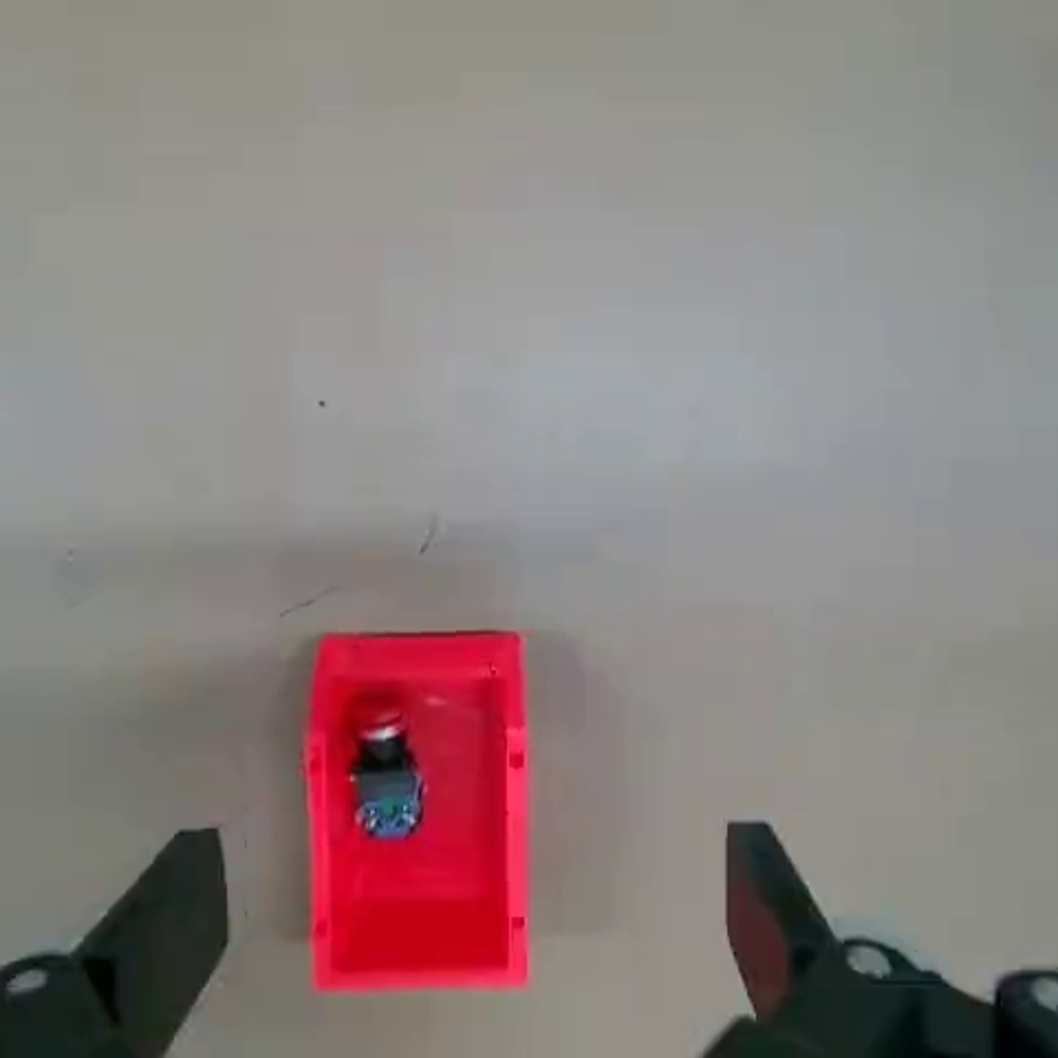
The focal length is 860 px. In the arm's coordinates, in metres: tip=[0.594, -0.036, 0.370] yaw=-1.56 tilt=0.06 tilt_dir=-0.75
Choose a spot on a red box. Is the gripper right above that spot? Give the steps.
Red box: at (417, 805)
Spot straight below the gripper: (493, 581)
Gap right in the picture ≈ -0.044 m
Gap up in the picture ≈ -0.125 m
Picture right, in the arm's axes = (cos(yaw), sin(yaw)) = (cos(-1.56), sin(-1.56)) = (0.011, -1.000)
Picture up, in the arm's axes = (-sin(yaw), cos(yaw)) = (1.000, 0.011)
Move = gap right * picture right + gap up * picture up = -0.044 * (0.011, -1.000) + (-0.125) * (1.000, 0.011) = (-0.125, 0.043) m
New position = tip + move = (0.594, -0.036) + (-0.125, 0.043) = (0.469, 0.007) m
Length of the move = sqrt((-0.125)^2 + 0.043^2) = 0.132 m
Lined up (within 0.02 m)? 0.132 >= 0.02, so no
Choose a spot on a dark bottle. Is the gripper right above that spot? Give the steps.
Dark bottle: at (382, 765)
Spot straight below the gripper: (493, 581)
Gap right in the picture ≈ -0.063 m
Gap up in the picture ≈ -0.098 m
Picture right, in the arm's axes = (cos(yaw), sin(yaw)) = (cos(-1.56), sin(-1.56)) = (0.011, -1.000)
Picture up, in the arm's axes = (-sin(yaw), cos(yaw)) = (1.000, 0.011)
Move = gap right * picture right + gap up * picture up = -0.063 * (0.011, -1.000) + (-0.098) * (1.000, 0.011) = (-0.099, 0.062) m
New position = tip + move = (0.594, -0.036) + (-0.099, 0.062) = (0.495, 0.026) m
Length of the move = sqrt((-0.099)^2 + 0.062^2) = 0.117 m
Lined up (within 0.02 m)? 0.117 >= 0.02, so no
